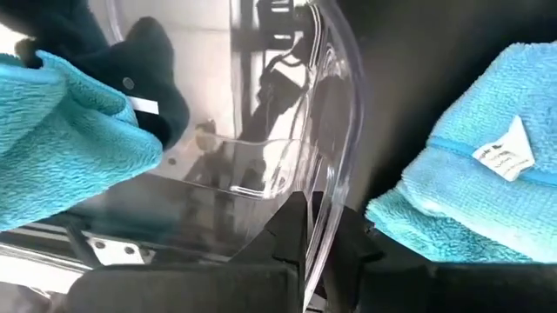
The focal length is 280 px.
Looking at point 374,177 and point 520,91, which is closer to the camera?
point 520,91

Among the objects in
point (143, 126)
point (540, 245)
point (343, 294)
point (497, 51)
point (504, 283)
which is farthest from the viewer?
point (143, 126)

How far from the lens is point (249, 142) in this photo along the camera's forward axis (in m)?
0.187

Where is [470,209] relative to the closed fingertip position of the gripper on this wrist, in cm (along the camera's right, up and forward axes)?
(7.5, -0.4, 1.6)

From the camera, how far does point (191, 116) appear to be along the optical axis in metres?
0.187

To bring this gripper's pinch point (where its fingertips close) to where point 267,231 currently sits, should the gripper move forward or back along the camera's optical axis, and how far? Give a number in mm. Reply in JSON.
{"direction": "back", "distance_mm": 38}

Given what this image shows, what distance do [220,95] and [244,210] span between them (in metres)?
0.086

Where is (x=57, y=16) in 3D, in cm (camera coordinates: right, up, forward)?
(-12.9, 8.2, 16.1)

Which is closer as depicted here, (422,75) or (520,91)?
(520,91)

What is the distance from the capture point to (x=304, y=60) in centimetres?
16.0

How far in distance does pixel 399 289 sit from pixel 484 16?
152 mm

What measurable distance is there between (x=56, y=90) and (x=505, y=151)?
0.623ft

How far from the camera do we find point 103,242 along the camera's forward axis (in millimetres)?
229

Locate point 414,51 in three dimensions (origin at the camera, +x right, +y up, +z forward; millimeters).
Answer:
(72, 58, 150)

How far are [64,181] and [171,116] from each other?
0.252ft

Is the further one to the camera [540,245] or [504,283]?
[540,245]

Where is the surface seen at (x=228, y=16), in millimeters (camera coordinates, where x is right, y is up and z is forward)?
(-28, 78, 152)

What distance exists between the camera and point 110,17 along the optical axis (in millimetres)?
161

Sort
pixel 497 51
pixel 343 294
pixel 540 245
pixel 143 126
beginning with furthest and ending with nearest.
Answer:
1. pixel 143 126
2. pixel 497 51
3. pixel 540 245
4. pixel 343 294

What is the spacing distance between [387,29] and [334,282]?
12.9cm

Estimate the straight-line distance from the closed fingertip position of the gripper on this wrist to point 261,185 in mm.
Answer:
93

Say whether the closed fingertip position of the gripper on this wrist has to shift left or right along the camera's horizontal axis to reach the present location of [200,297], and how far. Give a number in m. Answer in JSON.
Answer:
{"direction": "left", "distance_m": 0.020}

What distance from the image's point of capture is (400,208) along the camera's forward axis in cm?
16.7

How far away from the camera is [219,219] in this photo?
0.219 meters

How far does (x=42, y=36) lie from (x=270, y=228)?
18.7 cm

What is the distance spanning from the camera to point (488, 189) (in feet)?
0.392

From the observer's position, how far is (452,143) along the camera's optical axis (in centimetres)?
13.7
